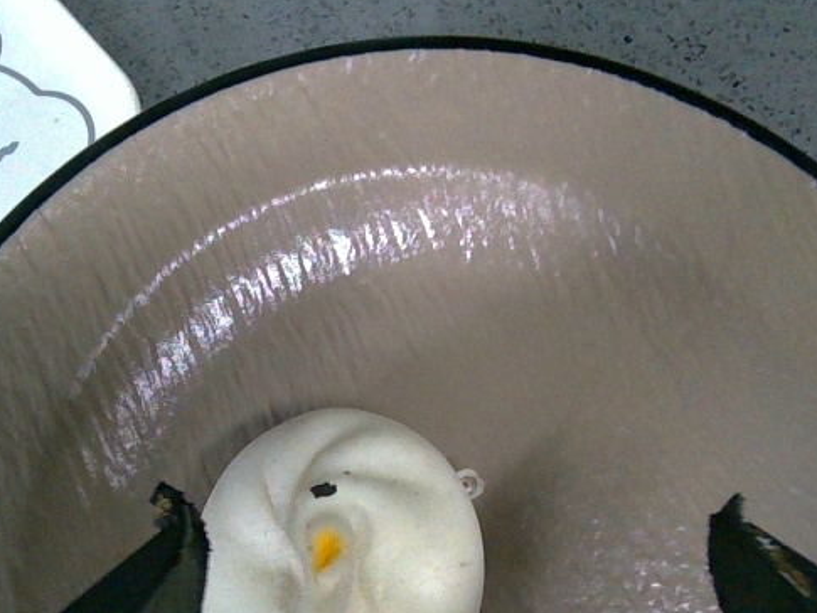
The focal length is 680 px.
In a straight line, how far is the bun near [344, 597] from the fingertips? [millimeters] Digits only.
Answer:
27
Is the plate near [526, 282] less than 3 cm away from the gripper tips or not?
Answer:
no
